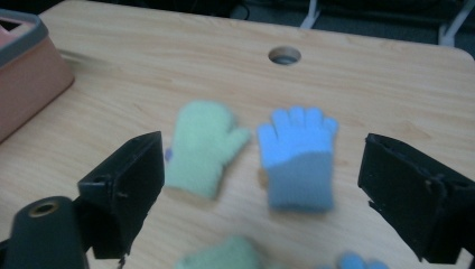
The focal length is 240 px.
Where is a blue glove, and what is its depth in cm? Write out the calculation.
Pixel: (296, 139)
Edges: (261, 156), (332, 161)
Apparent span = √((332 − 261)² + (161 − 156)²) = 71 px
True span ≈ 7.0 cm
Depth = focal length × true span ÷ apparent span = 240 × 7.0 ÷ 71 = 23.7 cm
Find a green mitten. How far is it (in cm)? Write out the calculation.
Pixel: (210, 140)
Edges: (174, 139), (233, 156)
Apparent span = √((233 − 174)² + (156 − 139)²) = 61 px
True span ≈ 6.9 cm
Depth = focal length × true span ÷ apparent span = 240 × 6.9 ÷ 61 = 27.1 cm
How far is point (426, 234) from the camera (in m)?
0.064
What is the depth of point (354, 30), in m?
1.532
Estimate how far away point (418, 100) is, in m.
0.297
